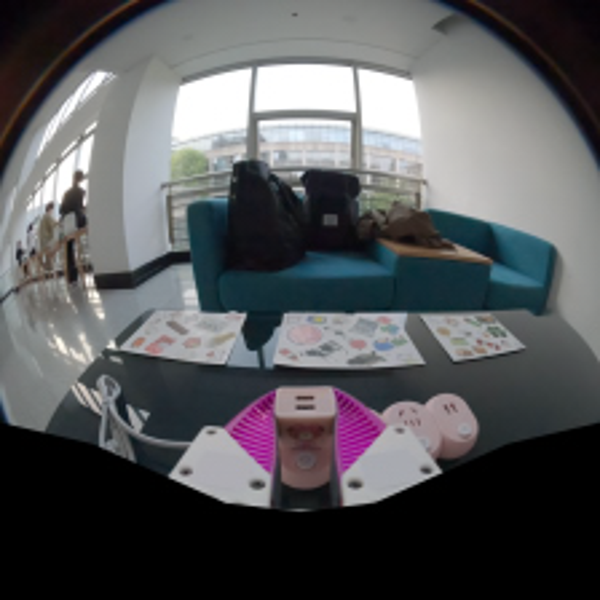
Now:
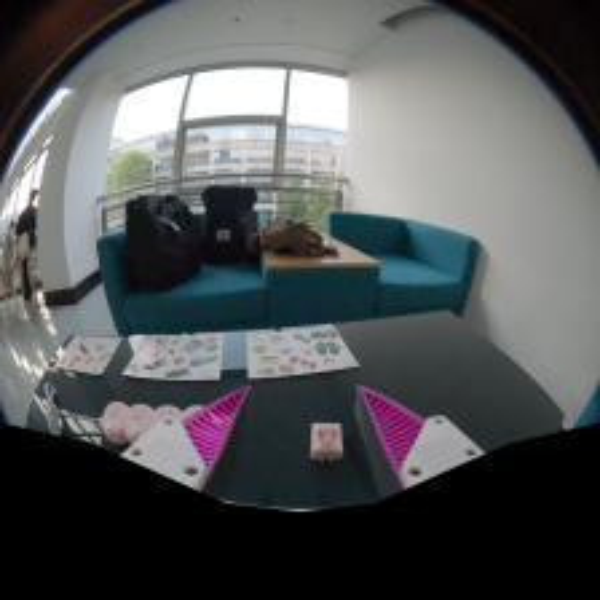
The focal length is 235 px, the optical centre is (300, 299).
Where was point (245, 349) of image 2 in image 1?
[429, 331]
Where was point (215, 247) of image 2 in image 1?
[321, 232]
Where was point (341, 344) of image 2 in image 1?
[503, 328]
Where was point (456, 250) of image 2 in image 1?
[539, 255]
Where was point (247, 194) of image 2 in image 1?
[350, 181]
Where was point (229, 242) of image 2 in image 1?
[336, 228]
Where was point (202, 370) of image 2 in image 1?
[397, 354]
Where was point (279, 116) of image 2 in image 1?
[354, 113]
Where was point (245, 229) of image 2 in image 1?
[352, 216]
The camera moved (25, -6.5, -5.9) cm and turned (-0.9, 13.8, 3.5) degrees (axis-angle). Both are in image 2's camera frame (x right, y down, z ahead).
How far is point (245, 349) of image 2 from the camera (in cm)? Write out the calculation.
In image 1: (429, 331)
Lens distortion: too large to triangulate
Depth ≈ 47.1 cm
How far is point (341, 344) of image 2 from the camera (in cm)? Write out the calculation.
In image 1: (503, 328)
Lens distortion: too large to triangulate
Depth ≈ 50.5 cm
